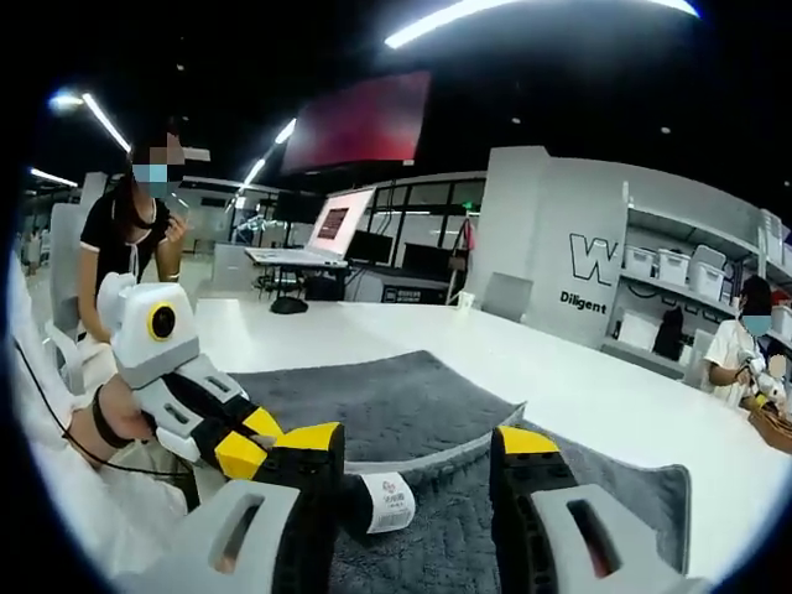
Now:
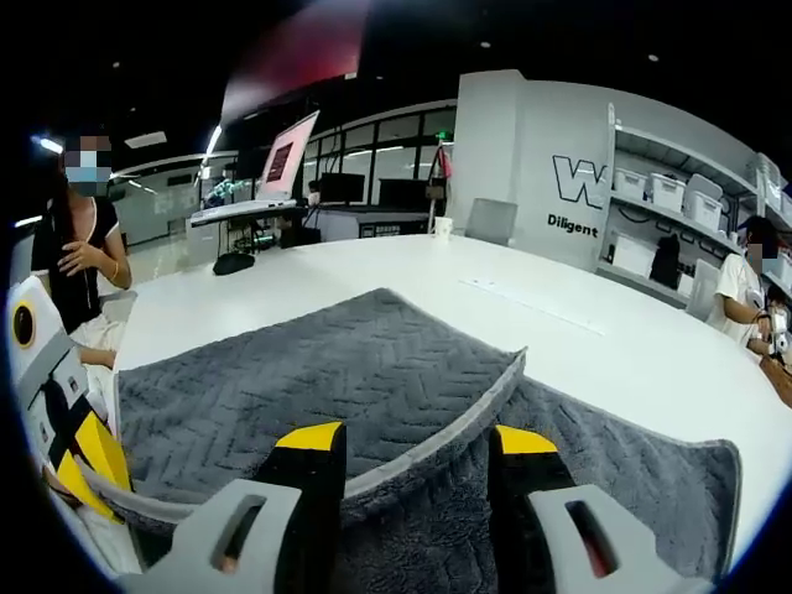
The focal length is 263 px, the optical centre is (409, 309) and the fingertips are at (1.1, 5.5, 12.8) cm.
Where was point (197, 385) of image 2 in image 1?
[294, 395]
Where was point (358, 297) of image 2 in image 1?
[406, 354]
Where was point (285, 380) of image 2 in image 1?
[362, 401]
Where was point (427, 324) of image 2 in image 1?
[457, 379]
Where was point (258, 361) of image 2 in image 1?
[341, 387]
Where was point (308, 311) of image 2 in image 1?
[366, 358]
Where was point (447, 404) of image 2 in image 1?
[471, 427]
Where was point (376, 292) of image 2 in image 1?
[420, 353]
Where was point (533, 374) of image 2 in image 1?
[529, 418]
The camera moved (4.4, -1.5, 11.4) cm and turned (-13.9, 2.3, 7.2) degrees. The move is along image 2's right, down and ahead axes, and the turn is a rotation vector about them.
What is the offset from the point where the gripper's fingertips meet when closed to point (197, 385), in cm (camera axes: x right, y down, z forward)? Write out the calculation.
In image 1: (294, 395)
Lens distortion: too large to triangulate
Estimated depth ≈ 15.6 cm
Right of the camera ≈ -17.5 cm
Down from the camera ≈ 6.3 cm
From the fingertips = (right, down, depth) - fingertips = (-17.5, 6.3, 15.6) - (1.1, 5.5, 12.8) = (-18.6, 0.8, 2.8) cm
Between the fingers? no
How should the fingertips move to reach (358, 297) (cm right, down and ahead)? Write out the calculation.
In image 1: (406, 354)
Lens distortion: small
With the camera's turn undone = (406, 354) rotated by (13.9, -2.3, -7.2) degrees = (397, 291)
Shift in x = 397 - 358 = 39 px
Pixels from centre = 397 - 409 = -12 px
Depth = (focal length * move right - pixels from centre * move ahead) / shift = (263 * 4.4 - (-12) * 11.4) / 39 = (1157.2 - (-136.8)) / 39 = 1294 / 39 = 33.2 cm
Right of the camera ≈ -6.7 cm
Down from the camera ≈ -1.5 cm
From the fingertips = (right, down, depth) - fingertips = (-6.7, -1.5, 33.2) - (1.1, 5.5, 12.8) = (-7.8, -7.0, 20.4) cm
Between the fingers? no
